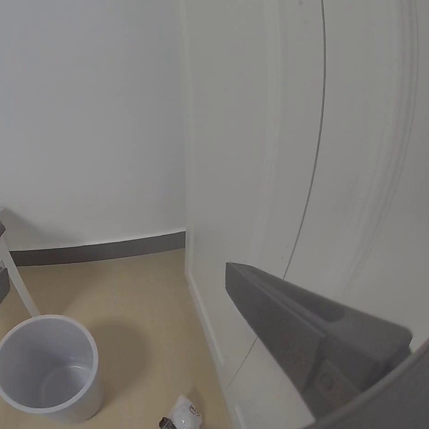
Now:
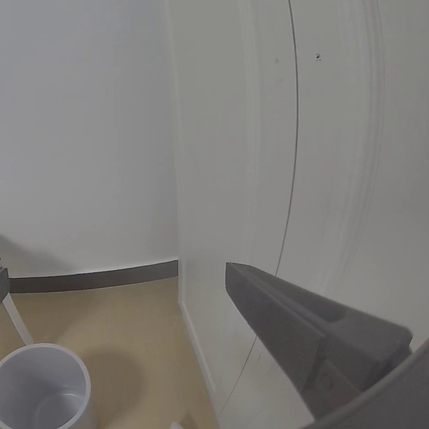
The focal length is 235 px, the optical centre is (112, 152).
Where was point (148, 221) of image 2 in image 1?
[156, 191]
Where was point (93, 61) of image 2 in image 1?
[98, 26]
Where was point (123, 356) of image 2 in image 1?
[130, 327]
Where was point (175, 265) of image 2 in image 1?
[183, 236]
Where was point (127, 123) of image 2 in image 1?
[134, 90]
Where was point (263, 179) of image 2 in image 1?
[287, 133]
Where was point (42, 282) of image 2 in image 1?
[49, 255]
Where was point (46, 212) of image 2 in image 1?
[52, 183]
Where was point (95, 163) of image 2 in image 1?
[101, 131]
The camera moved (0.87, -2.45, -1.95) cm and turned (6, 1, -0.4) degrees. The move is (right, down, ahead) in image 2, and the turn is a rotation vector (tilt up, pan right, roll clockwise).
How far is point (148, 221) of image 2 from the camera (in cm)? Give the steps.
Same point in image 1: (156, 191)
Lens distortion: small
Corrected for the turn = (156, 191) rotated by (-6, -1, 0.4) degrees = (152, 217)
Parallax in x = 152 - 148 = 4 px, too small to triangulate
Depth by eye ≈ 85.3 cm
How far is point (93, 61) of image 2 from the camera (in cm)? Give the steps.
Same point in image 1: (98, 26)
Lens distortion: too large to triangulate
Depth by eye ≈ 71.0 cm
